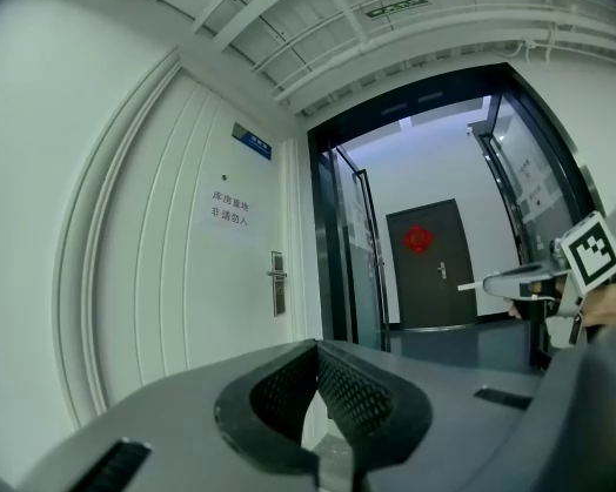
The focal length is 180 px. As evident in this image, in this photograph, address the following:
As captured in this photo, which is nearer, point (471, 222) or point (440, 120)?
point (471, 222)

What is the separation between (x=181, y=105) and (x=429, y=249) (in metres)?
3.957

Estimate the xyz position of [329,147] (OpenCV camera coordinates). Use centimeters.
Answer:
(19.4, -90.9, 150.0)

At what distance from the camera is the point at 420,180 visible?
332.6cm

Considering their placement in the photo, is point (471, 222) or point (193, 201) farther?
point (471, 222)

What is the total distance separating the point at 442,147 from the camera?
3110 mm

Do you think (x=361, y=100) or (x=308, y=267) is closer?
(x=308, y=267)

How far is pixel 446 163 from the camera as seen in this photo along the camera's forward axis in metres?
3.054

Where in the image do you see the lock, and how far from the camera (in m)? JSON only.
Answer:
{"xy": [278, 283], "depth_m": 0.916}

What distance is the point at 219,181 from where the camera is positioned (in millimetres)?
753

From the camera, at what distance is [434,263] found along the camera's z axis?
2989 millimetres

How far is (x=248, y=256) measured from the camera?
81.2 cm

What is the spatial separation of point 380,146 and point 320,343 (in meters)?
4.898

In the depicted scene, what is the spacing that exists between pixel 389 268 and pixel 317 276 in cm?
278.3

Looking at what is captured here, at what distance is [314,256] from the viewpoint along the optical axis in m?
1.202

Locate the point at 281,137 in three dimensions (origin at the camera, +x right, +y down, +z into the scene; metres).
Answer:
(-0.203, -0.815, 1.213)

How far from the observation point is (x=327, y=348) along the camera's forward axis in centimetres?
9.4

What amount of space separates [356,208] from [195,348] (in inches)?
62.62
